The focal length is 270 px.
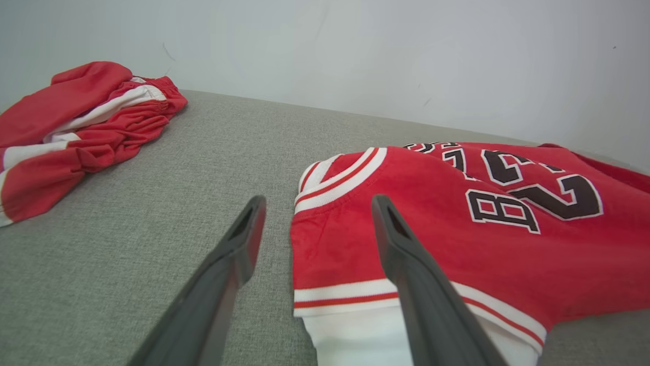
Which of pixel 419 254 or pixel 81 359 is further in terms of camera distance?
pixel 81 359

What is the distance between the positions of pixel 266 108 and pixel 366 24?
282 millimetres

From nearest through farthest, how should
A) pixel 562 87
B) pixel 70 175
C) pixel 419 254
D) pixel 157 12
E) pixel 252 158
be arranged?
pixel 419 254, pixel 70 175, pixel 252 158, pixel 157 12, pixel 562 87

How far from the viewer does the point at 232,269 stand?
0.076 metres

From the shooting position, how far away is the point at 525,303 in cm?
16.0

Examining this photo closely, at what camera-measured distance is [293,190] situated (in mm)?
223

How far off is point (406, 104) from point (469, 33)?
172mm

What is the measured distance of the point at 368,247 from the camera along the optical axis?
16.9 cm

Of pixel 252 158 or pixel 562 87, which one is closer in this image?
pixel 252 158

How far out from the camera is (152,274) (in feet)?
0.501

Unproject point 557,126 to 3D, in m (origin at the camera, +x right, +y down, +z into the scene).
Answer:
(0.548, -0.133, 0.632)

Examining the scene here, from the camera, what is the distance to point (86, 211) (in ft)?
0.578

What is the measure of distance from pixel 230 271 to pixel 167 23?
57.2 cm

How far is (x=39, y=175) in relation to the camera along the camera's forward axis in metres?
0.162

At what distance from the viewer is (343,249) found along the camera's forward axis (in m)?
0.168

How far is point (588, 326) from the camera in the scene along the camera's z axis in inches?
7.05

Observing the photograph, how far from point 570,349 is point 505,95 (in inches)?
22.20

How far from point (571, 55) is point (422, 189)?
62.5 centimetres

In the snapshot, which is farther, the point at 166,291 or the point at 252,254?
the point at 166,291

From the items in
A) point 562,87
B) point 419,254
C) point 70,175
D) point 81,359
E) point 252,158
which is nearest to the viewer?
point 419,254

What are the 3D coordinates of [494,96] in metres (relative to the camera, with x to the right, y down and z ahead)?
(0.367, -0.188, 0.586)

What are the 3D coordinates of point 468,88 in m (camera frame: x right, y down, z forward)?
(0.304, -0.200, 0.573)

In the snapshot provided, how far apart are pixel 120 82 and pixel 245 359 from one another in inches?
11.31
